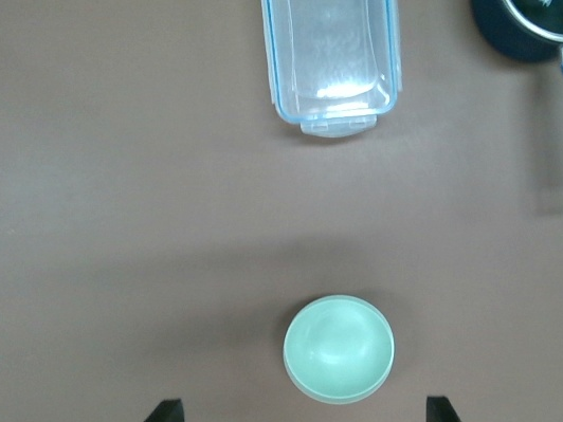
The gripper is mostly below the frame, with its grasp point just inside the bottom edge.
[request] Distance from the jaw tips to the green bowl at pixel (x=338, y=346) along the approach axis? Give it in cm. Format: JSON
[reply] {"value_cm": 37.1}
[request] What's the lateral misalignment of the green bowl relative to the jaws? Give it in cm. Format: JSON Use signs: + is left.
[reply] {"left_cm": -2.1}
